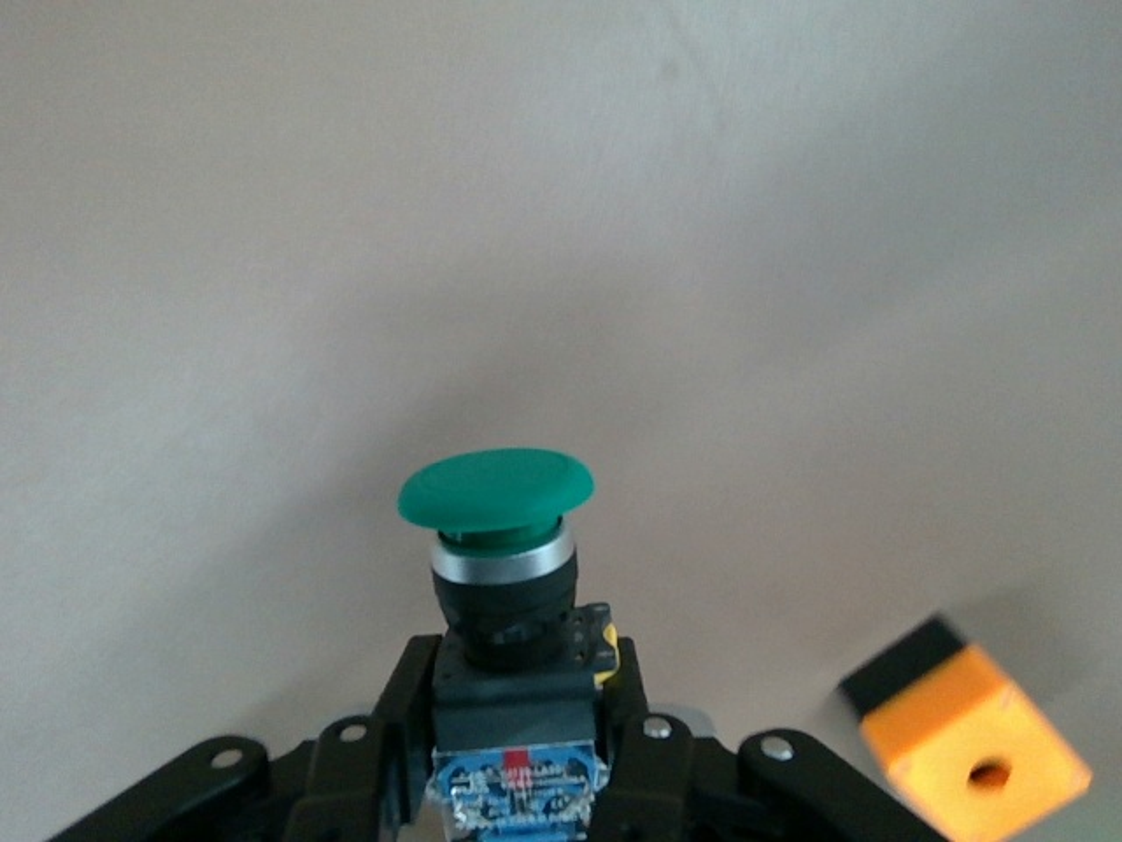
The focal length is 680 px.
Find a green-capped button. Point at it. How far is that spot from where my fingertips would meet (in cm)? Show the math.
Where the fingertips would meet: at (520, 671), depth ≈ 16.4 cm
Green-capped button: at (484, 499), depth ≈ 13.3 cm
Ahead = object depth - fingertip depth = 13.3 - 16.4 = -3.1 cm
Right of the fingertips ≈ -0.5 cm
Down from the fingertips ≈ -4.5 cm
Distance = √(ahead² + right² + down²) = √((-3.1)² + (-0.5)² + (-4.5)²) = 5.5 cm
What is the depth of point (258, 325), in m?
0.322
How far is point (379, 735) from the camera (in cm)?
11.6
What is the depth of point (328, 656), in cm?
38.0
